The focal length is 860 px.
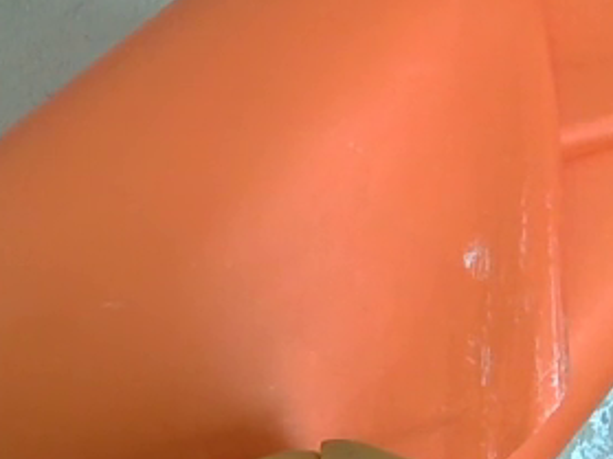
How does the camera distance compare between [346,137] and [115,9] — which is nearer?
[346,137]

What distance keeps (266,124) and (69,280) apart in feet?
0.088

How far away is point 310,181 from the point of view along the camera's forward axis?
95 millimetres

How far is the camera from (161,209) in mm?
91

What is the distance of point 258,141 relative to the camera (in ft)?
0.309

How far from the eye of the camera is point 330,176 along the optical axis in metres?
0.096

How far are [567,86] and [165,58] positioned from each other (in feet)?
0.163

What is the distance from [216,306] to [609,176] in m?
0.053

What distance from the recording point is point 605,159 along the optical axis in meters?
0.108

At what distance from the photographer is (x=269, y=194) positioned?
9.4 cm

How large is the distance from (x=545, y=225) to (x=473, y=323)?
1.5 cm

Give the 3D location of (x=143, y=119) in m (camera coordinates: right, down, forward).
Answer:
(-0.018, -0.012, 0.093)

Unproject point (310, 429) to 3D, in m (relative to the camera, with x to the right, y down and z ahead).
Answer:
(0.001, 0.021, 0.094)

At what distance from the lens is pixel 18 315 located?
0.287 feet

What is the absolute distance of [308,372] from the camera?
0.094 metres

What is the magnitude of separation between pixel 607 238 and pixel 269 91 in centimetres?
4.7

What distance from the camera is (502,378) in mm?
101

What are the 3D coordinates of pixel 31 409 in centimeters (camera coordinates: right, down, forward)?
(-2.8, 1.8, 8.7)

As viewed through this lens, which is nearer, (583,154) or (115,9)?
(583,154)

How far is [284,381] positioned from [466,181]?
31 mm
